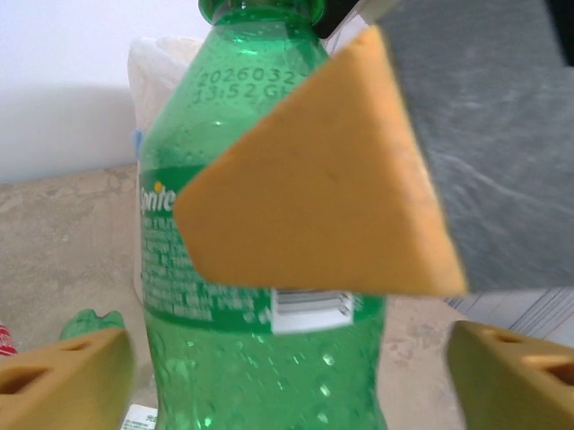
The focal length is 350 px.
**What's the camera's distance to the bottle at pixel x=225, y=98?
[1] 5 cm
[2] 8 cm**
[2] 8 cm

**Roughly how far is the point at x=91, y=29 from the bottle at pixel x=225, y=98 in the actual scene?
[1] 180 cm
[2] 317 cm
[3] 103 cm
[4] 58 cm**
[4] 58 cm

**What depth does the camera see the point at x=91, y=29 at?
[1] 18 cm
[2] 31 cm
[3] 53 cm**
[3] 53 cm

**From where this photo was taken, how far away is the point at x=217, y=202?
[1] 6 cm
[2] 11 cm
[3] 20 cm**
[1] 6 cm

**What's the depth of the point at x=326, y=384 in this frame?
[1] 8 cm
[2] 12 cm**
[1] 8 cm

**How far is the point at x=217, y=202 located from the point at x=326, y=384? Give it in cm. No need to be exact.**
5 cm

